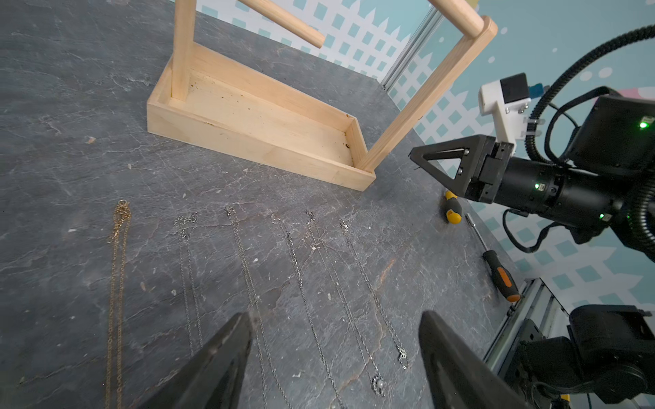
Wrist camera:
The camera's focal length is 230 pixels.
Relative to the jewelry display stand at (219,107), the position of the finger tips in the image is lower.
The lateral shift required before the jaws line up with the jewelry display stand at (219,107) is 16 cm left.
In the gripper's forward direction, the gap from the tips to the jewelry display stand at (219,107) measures 28 cm.
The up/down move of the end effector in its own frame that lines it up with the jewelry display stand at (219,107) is 5 cm up.
